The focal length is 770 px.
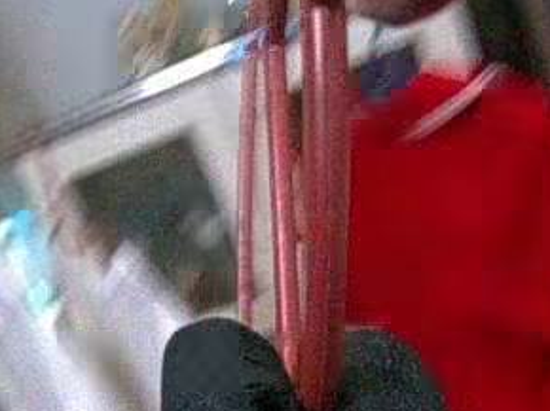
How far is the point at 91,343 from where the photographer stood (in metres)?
0.74

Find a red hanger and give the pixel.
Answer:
[298, 93]

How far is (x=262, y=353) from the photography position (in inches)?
3.03

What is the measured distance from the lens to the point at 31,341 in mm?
722

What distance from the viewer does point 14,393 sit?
0.83 meters

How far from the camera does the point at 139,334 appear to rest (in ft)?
2.38

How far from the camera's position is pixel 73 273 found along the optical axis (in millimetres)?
789

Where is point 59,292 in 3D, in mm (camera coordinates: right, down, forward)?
(-219, 88, 770)

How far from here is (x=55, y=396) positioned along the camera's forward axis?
70.9cm

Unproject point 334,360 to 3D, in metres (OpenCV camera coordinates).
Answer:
(0.006, 0.015, 0.075)

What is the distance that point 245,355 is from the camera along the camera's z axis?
2.95 inches
